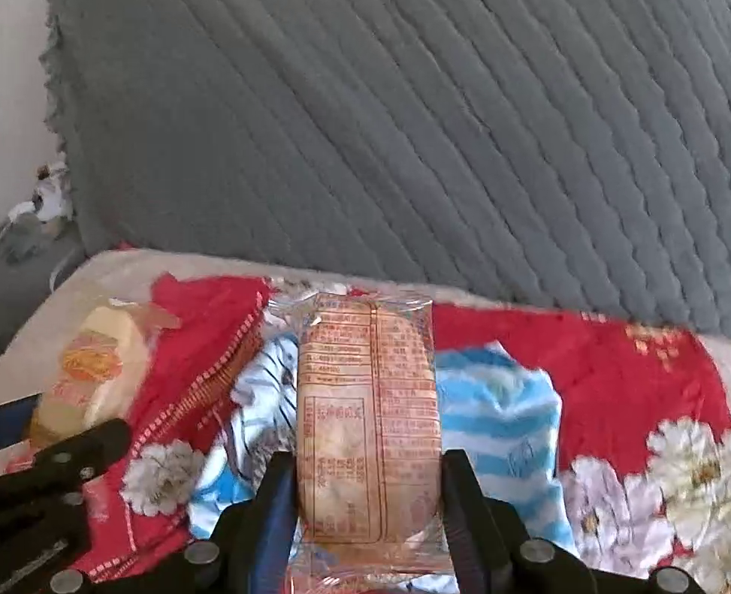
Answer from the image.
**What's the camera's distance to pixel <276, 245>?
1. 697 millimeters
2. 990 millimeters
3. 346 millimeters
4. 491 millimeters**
1.

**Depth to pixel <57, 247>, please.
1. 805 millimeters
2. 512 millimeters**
1.

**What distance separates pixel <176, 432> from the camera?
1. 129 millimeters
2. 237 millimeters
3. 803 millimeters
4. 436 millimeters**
4.

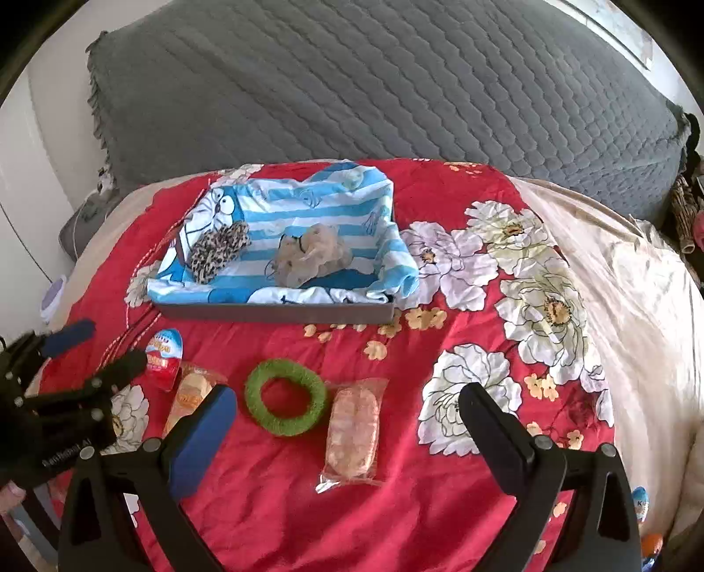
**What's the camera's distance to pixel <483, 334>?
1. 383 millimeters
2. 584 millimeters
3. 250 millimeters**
3.

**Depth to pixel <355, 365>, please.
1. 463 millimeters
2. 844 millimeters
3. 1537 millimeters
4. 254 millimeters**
4.

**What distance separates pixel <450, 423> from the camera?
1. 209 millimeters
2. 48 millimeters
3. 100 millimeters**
1.

